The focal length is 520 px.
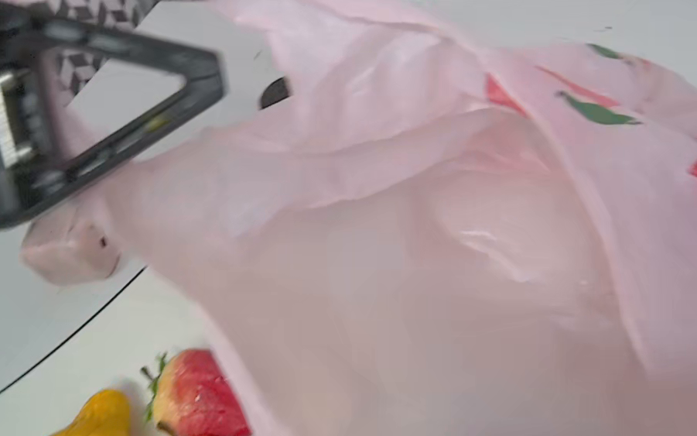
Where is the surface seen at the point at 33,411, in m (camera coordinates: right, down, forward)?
(-0.241, 0.140, 0.373)

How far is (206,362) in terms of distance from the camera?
315 mm

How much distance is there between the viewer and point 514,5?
0.517 m

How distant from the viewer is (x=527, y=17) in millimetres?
502

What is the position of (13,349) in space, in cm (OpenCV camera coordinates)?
(-28.5, 10.6, 41.0)

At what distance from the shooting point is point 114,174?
6.76 inches

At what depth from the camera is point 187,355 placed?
0.318m

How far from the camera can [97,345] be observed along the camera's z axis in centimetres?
39.4

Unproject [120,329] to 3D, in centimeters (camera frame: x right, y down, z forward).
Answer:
(-18.3, 8.4, 39.8)

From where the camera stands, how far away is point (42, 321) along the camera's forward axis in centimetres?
42.1

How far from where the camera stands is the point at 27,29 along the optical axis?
14.6 centimetres

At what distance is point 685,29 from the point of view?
452mm
